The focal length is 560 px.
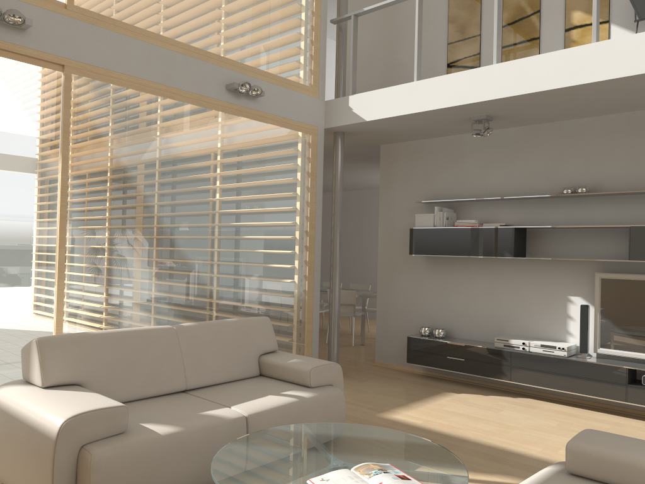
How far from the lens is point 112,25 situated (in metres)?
4.25

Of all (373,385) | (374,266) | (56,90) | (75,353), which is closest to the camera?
(75,353)

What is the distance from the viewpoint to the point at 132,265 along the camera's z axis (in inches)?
173

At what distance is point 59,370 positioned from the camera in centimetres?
311

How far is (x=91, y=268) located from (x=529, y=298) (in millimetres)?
4082

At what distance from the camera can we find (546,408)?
508cm

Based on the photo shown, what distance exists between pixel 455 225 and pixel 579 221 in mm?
1196

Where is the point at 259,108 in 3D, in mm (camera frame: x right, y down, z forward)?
(-606, -1276, 5352)

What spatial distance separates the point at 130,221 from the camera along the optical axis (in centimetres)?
438

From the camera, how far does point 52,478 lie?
2558mm

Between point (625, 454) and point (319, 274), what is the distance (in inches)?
156

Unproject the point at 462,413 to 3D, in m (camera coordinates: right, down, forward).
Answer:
(1.21, 1.48, 4.84)

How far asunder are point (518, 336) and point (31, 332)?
440cm

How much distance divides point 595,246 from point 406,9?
3.55 m

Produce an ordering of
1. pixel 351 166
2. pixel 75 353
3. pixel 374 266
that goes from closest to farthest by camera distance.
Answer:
pixel 75 353 → pixel 351 166 → pixel 374 266

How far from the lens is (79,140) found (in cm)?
407

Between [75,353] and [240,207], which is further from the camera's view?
[240,207]

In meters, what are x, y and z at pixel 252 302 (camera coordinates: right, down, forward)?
(-0.66, 0.58, 5.31)

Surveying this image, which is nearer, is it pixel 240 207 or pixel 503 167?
pixel 240 207

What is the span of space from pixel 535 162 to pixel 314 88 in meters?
2.39

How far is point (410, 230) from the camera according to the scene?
6.22 meters

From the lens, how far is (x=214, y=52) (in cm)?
496
